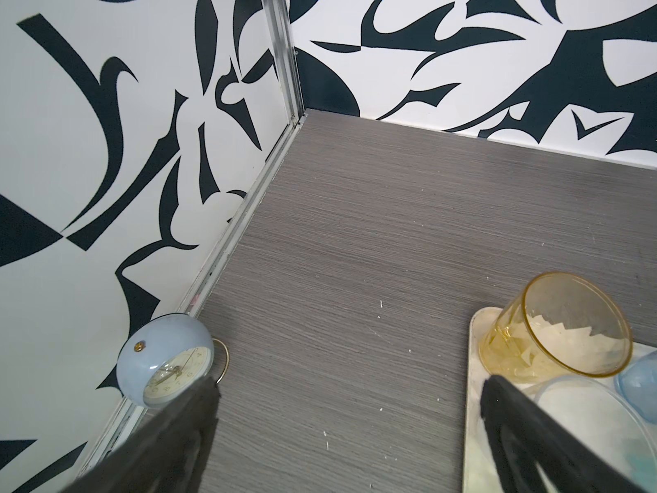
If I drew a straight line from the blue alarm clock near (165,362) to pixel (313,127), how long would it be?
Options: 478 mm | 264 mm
478 mm
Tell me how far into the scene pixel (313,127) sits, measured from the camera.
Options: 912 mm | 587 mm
587 mm
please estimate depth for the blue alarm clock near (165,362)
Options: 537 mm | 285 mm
285 mm
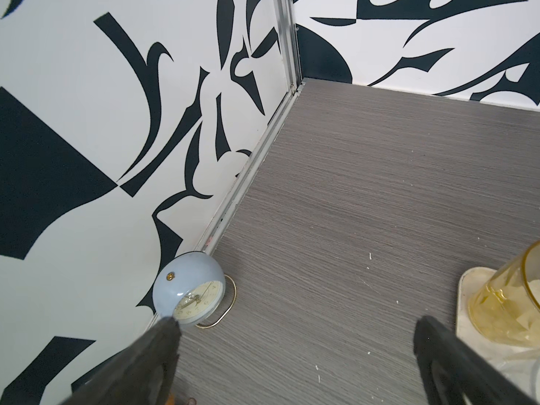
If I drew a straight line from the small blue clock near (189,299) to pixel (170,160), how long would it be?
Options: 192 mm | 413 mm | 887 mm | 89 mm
192 mm
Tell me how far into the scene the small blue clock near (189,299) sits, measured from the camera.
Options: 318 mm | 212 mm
318 mm
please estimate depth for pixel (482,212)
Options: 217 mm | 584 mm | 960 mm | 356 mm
356 mm
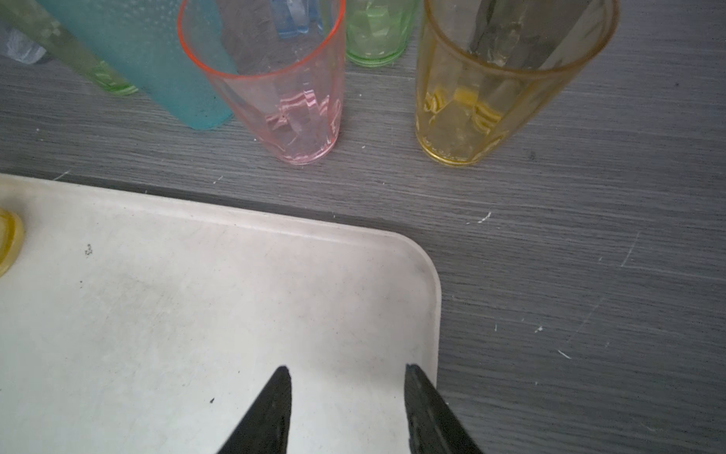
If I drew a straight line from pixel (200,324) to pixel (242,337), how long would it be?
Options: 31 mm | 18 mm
31 mm
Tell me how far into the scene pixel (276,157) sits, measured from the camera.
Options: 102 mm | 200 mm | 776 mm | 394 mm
200 mm
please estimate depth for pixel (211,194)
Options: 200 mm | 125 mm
200 mm
